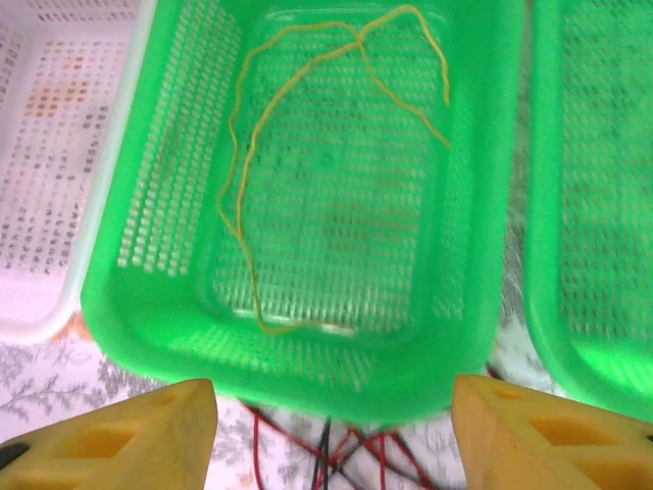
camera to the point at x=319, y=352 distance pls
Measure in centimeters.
Approximately 29.2 centimeters.
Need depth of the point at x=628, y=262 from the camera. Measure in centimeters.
The depth is 28.9 centimeters.
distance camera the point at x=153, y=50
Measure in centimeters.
Roughly 29.0 centimeters.
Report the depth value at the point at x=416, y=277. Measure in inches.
Around 12.4 inches.
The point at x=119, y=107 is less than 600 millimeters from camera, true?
yes
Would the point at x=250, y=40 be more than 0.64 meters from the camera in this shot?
no
